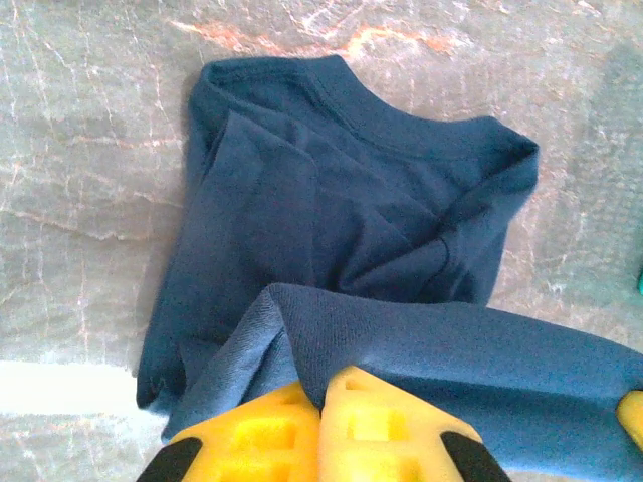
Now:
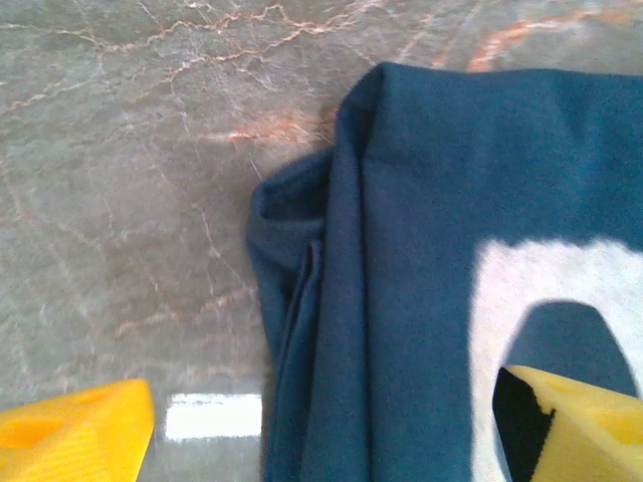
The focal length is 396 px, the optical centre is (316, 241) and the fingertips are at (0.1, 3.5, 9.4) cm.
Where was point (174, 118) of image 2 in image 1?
[152, 1]
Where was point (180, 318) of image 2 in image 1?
[122, 145]
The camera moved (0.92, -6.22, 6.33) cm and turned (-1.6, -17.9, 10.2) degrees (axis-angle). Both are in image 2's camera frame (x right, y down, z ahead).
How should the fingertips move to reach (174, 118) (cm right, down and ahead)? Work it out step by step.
Same point in image 1: (152, 1)
Lens distortion: small
With the camera's turn undone = (152, 1) rotated by (1.6, 17.9, -10.2) degrees = (245, 28)
Parallax in y = 28 − 118 = -90 px
Pixels from centre = 28 − 241 = -213 px
Depth = (focal length × move down − pixels from centre × move ahead) / parallax = (396 × (-6.22) − (-213) × 6.33) / (-90) = (-2463.12 − (-1348.29)) / (-90) = -1114.83 / (-90) = 12.4 cm
Right of the camera = (x − centre x) × depth / focal length = (174 − 316) × 12.4 / 396 = -4.4 cm
Down from the camera = (y − centre y) × depth / focal length = (118 − 241) × 12.4 / 396 = -3.9 cm
Offset = (right, down, depth) − fingertips = (-4.4, -3.9, 12.4) − (0.1, 3.5, 9.4) = (-4.5, -7.4, 3.0) cm
Would closing now pinch that exact spot? no
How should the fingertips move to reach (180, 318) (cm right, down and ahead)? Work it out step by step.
Same point in image 1: (122, 145)
Lens distortion: small
With the camera's turn undone = (122, 145) rotated by (1.6, 17.9, -10.2) degrees = (245, 166)
Parallax in y = 166 − 318 = -152 px
Pixels from centre = 166 − 241 = -75 px
Depth = (focal length × move down − pixels from centre × move ahead) / parallax = (396 × (-6.22) − (-75) × 6.33) / (-152) = (-2463.12 − (-474.75)) / (-152) = -1988.37 / (-152) = 13.1 cm
Right of the camera = (x − centre x) × depth / focal length = (180 − 316) × 13.1 / 396 = -4.5 cm
Down from the camera = (y − centre y) × depth / focal length = (318 − 241) × 13.1 / 396 = 2.5 cm
Offset = (right, down, depth) − fingertips = (-4.5, 2.5, 13.1) − (0.1, 3.5, 9.4) = (-4.6, -1.0, 3.7) cm
Would closing now pinch that exact spot? no
